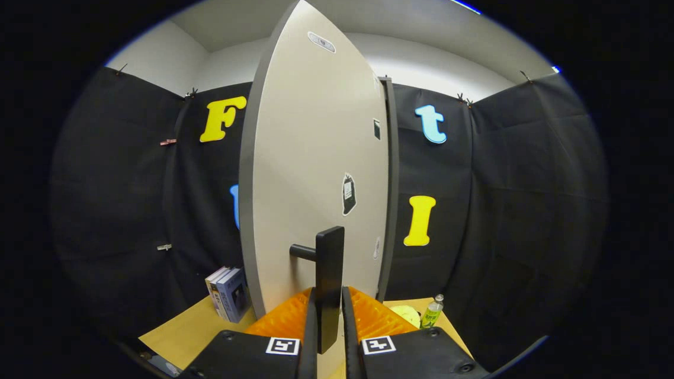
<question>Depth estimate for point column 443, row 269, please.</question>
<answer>901 millimeters</answer>
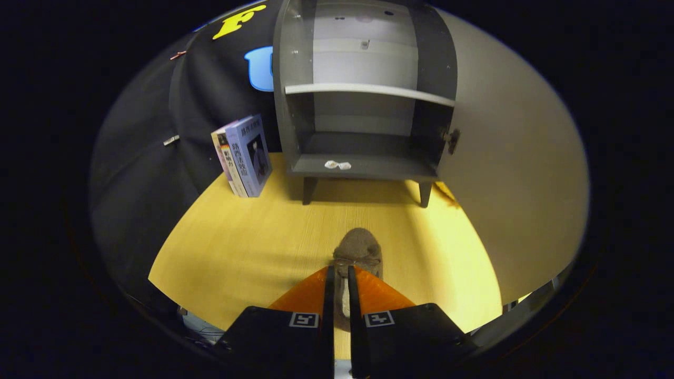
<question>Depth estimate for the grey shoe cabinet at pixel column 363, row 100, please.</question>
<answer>488 millimeters</answer>
